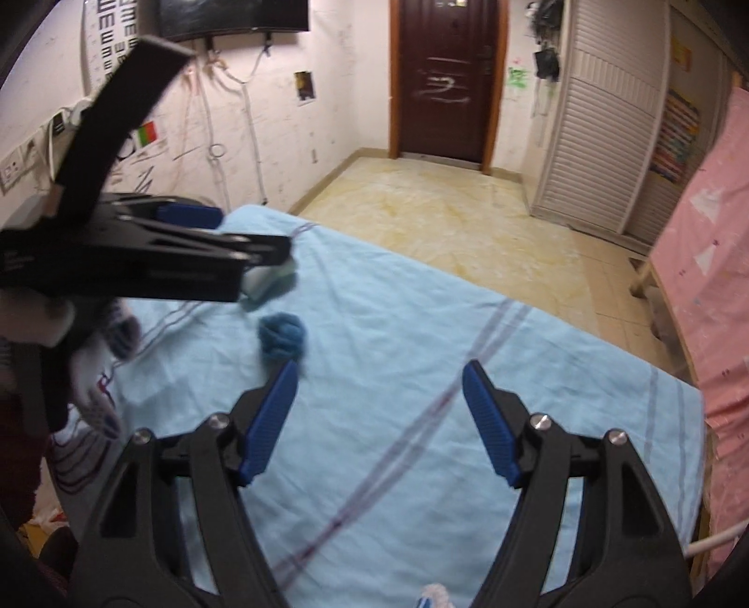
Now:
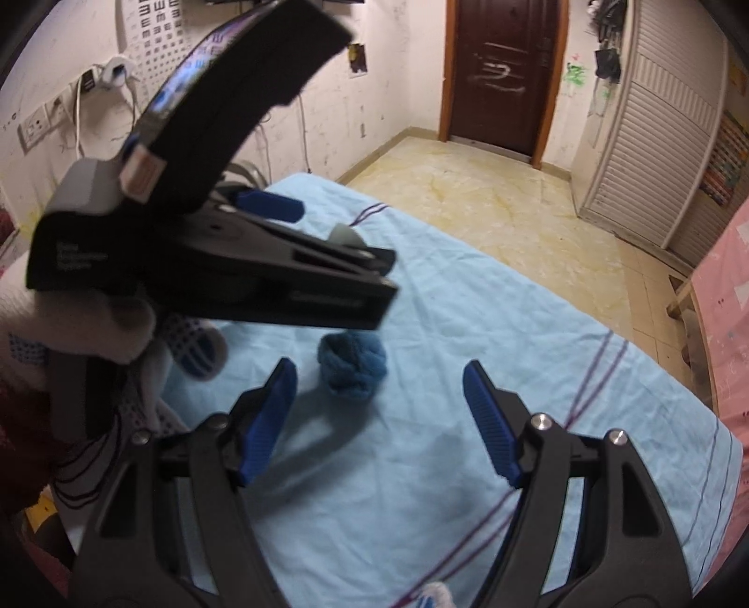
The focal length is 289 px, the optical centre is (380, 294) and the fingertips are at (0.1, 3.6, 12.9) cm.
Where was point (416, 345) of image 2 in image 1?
[331, 323]
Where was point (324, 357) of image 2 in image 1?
[261, 333]
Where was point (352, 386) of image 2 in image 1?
[275, 347]
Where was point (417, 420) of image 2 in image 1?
[331, 375]
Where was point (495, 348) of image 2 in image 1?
[395, 320]
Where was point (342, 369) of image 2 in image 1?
[269, 336]
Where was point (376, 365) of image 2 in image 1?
[293, 333]
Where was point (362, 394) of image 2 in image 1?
[285, 354]
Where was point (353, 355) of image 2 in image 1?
[277, 327]
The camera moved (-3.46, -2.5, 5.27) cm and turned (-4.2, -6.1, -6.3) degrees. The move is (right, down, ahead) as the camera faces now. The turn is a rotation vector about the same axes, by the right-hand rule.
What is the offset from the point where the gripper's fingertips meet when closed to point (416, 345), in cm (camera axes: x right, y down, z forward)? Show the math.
Match in image 1: (331, 323)
Lens distortion: small
Corrected for the turn = (331, 323) rotated by (4.2, 6.1, 6.3) degrees = (361, 298)
Disparity in x = 361 − 416 = -55 px
Pixels from centre = 361 − 380 = -19 px
Depth = (focal length × move right − pixels from centre × move ahead) ÷ disparity = (289 × (-3.46) − (-19) × 5.27) ÷ (-55) = (-999.94 − (-100.13)) ÷ (-55) = -899.81 ÷ (-55) = 16.4 cm
Right of the camera = (x − centre x) × depth ÷ focal length = (416 − 380) × 16.4 ÷ 289 = 2.0 cm
Down from the camera = (y − centre y) × depth ÷ focal length = (345 − 294) × 16.4 ÷ 289 = 2.9 cm
From the fingertips = (right, down, depth) − fingertips = (2.0, 2.9, 16.4) − (0.1, 3.6, 12.9) = (1.9, -0.7, 3.5) cm
If I closed now, would that point be between the fingertips? no
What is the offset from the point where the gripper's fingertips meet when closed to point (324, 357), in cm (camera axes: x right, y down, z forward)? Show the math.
Match in image 1: (261, 333)
Lens distortion: small
Corrected for the turn = (261, 333) rotated by (4.2, 6.1, 6.3) degrees = (294, 300)
Disparity in y = 300 − 357 = -57 px
Pixels from centre = 300 − 294 = 6 px
Depth = (focal length × move down − pixels from centre × move ahead) ÷ disparity = (289 × (-2.5) − 6 × 5.27) ÷ (-57) = (-722.5 − 31.62) ÷ (-57) = -754.12 ÷ (-57) = 13.2 cm
Right of the camera ≈ -2.7 cm
Down from the camera ≈ 3.0 cm
From the fingertips = (right, down, depth) − fingertips = (-2.7, 3.0, 13.2) − (0.1, 3.6, 12.9) = (-2.8, -0.6, 0.3) cm
If I closed now, would that point be between the fingertips? maybe
